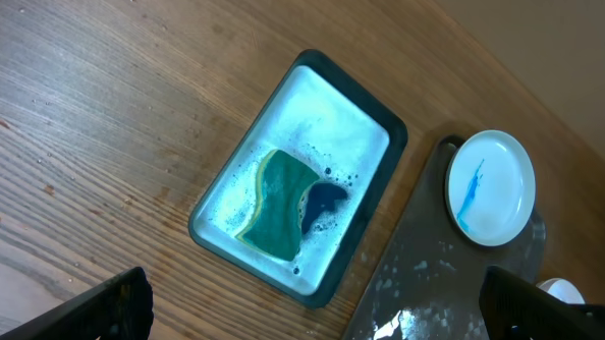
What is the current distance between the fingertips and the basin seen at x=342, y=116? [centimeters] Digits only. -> 37.4
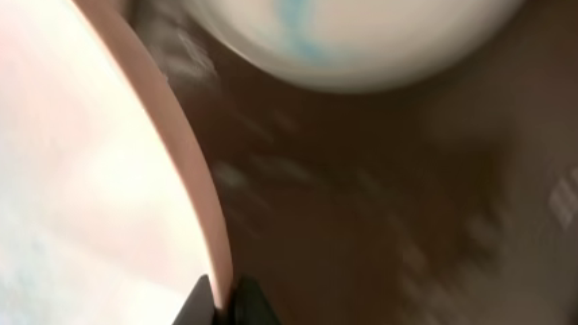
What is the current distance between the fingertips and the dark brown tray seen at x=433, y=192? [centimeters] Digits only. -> 18.9
